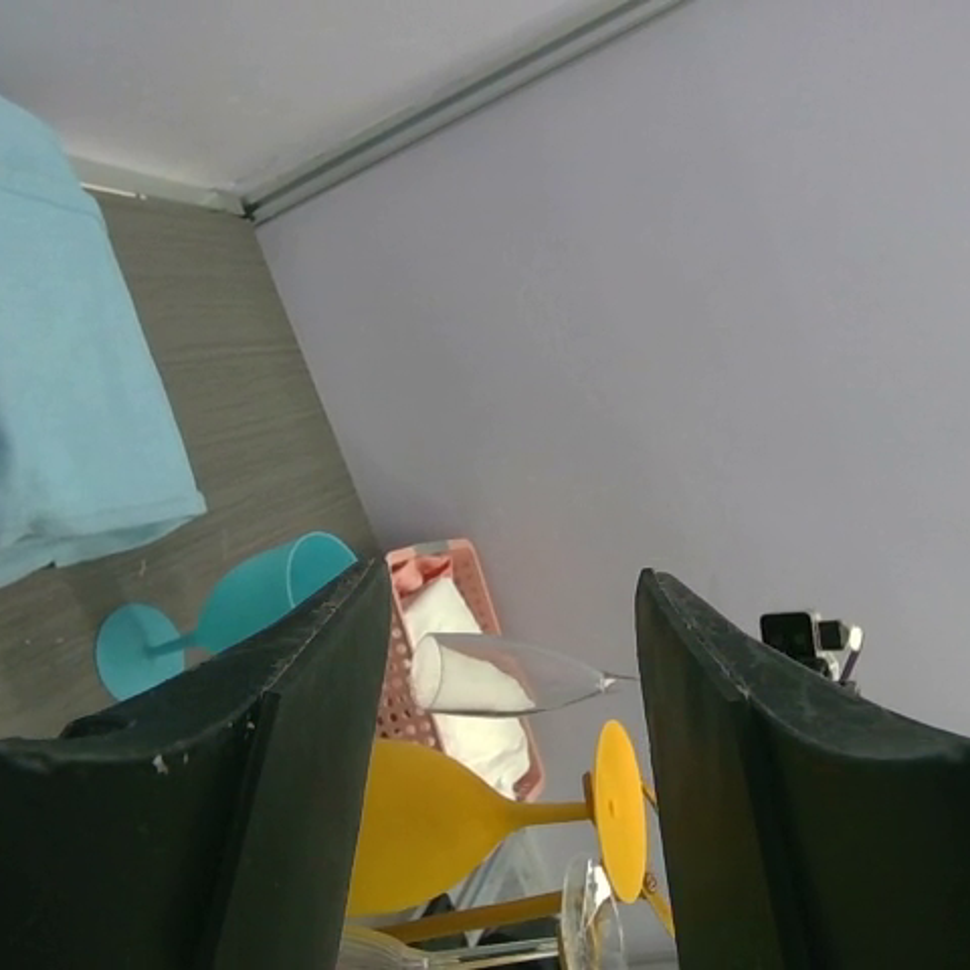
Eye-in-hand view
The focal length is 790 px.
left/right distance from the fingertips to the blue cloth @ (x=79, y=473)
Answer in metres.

Left: 0.28 metres.

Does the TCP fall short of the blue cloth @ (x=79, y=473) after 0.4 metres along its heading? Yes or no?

No.

